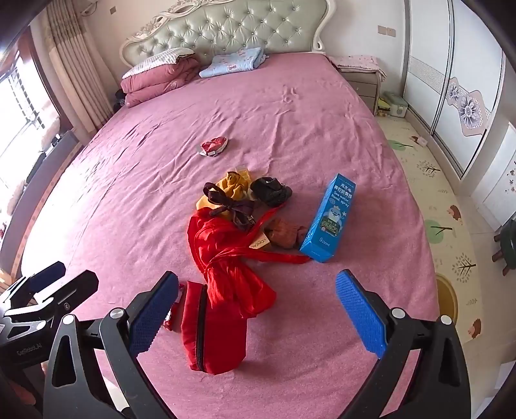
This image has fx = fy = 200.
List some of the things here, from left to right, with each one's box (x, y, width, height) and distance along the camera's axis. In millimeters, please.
pink folded quilt: [125, 67, 73, 41], 1262 mm
red and white pouch: [163, 283, 22, 48], 295 mm
red fabric pouch: [181, 281, 66, 94], 242 mm
red drawstring bag: [187, 207, 123, 111], 346 mm
yellow cloth bag: [196, 171, 53, 48], 382 mm
red and white pouch: [198, 137, 30, 19], 552 mm
blue folded blanket: [199, 47, 67, 31], 1148 mm
brown cloth bundle: [264, 218, 44, 31], 341 mm
blue nasal spray box: [300, 174, 56, 88], 296 mm
grey nightstand: [340, 72, 41, 43], 1217 mm

